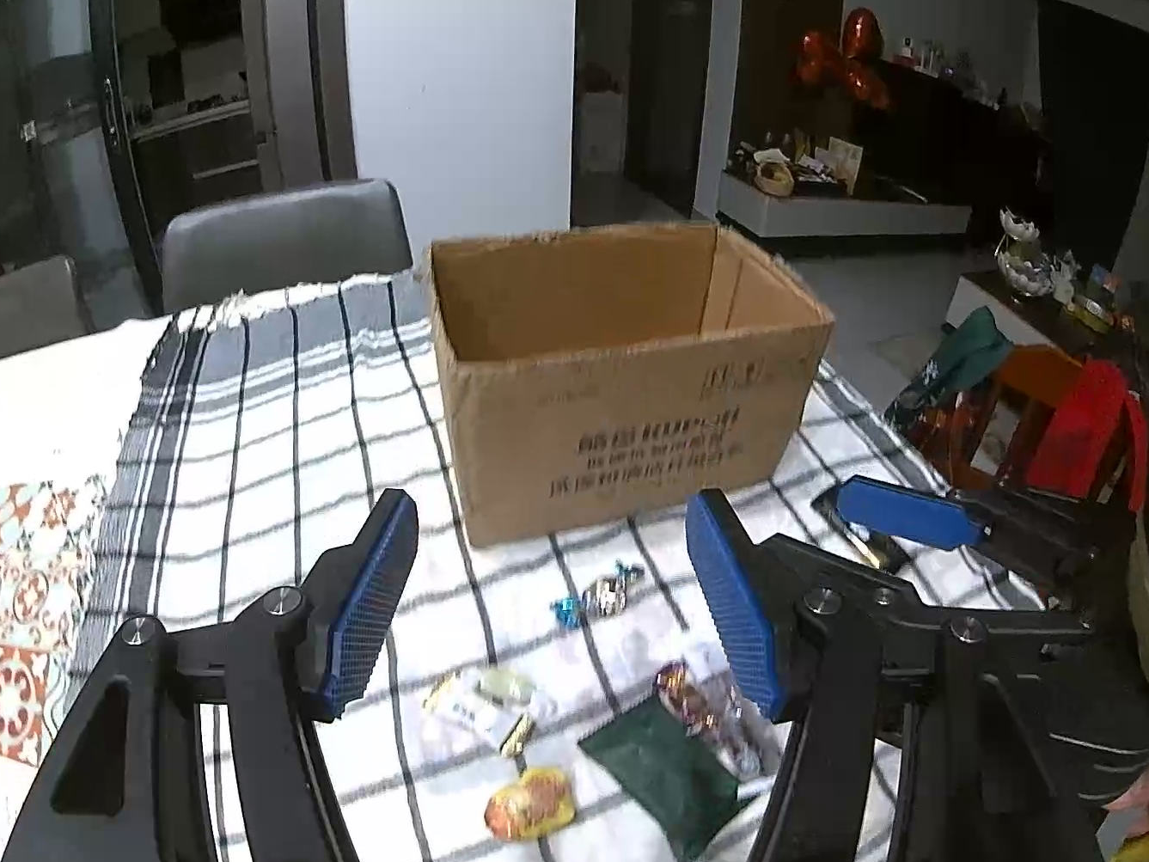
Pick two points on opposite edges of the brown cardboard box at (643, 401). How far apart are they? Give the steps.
Real size ≈ 20.3 cm
Edge pixels: (617, 227), (660, 507)
Size in the image = √((660 − 617)² + (507 − 227)²) = 283 px
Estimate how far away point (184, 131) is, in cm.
242.7
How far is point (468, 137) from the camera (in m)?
1.30
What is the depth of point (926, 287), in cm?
236.0
